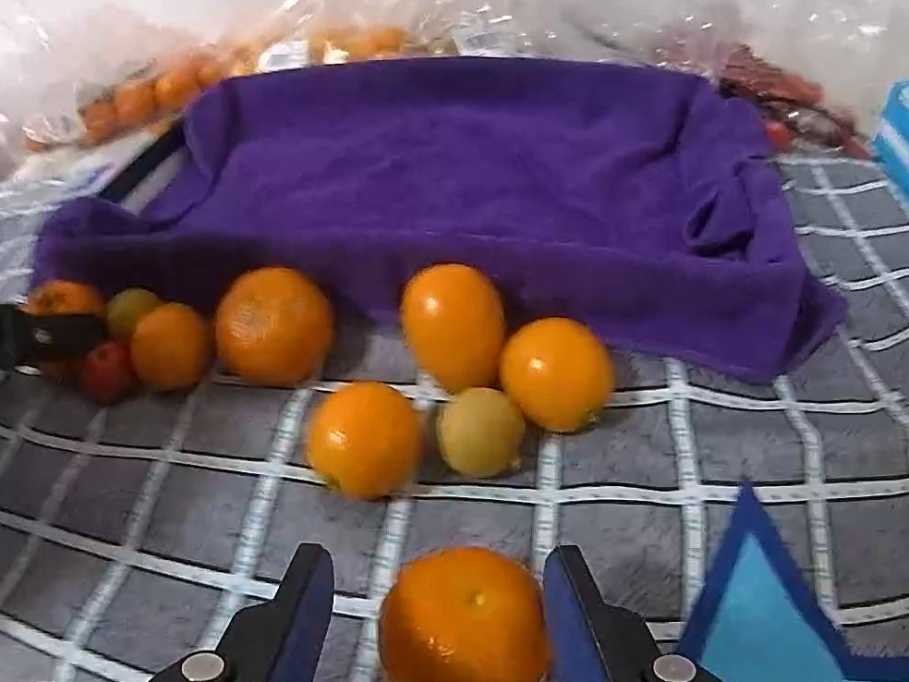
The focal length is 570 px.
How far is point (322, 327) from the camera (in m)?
0.19
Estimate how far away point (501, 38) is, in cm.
32.2
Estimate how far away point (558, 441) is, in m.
0.17
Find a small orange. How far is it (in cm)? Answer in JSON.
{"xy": [362, 431], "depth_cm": 15.2}
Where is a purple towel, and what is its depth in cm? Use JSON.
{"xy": [613, 197], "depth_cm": 24.3}
